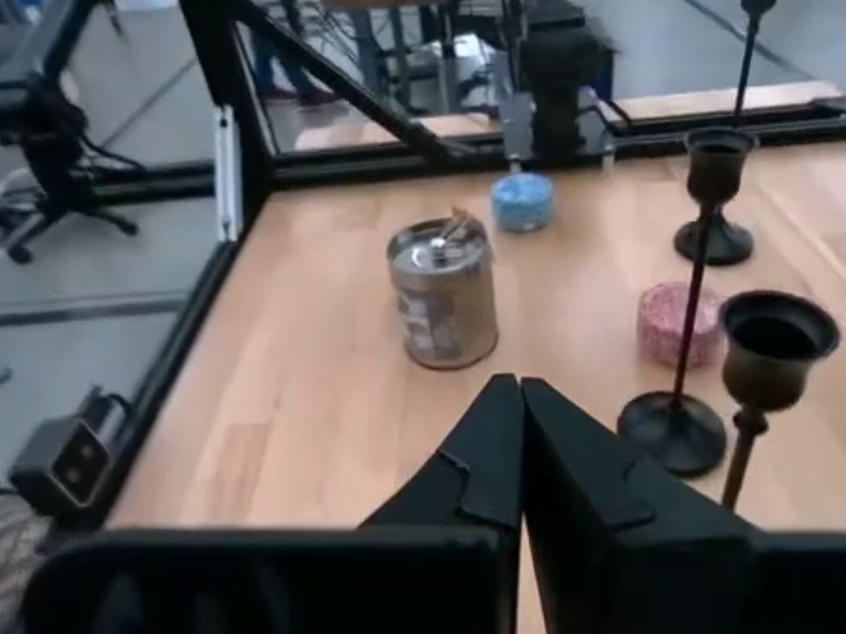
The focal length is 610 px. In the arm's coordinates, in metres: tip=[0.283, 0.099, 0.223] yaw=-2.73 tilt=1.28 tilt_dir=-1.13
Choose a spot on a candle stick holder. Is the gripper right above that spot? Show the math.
Candle stick holder: pixel (783, 332)
Spot straight below the gripper: below the image
Gap right in the image ~ 0.081 m
Gap up in the image ~ 0.066 m
Image right, in the arm's axes = (cos(yaw), sin(yaw)) = (cos(-2.73), sin(-2.73)) = (-0.916, -0.400)
Image up, in the arm's axes = (-sin(yaw), cos(yaw)) = (0.400, -0.916)
Move = gap right * image right + gap up * image up = 0.081 * (-0.916, -0.400) + 0.066 * (0.400, -0.916) = (-0.048, -0.093) m
Goal = tip + move = (0.283, 0.099) + (-0.048, -0.093) = (0.235, 0.006) m
Length of the move = sqrt((-0.048)**2 + (-0.093)**2) = 0.105 m
Lined up (within 0.02 m)? 0.105 >= 0.02, so no
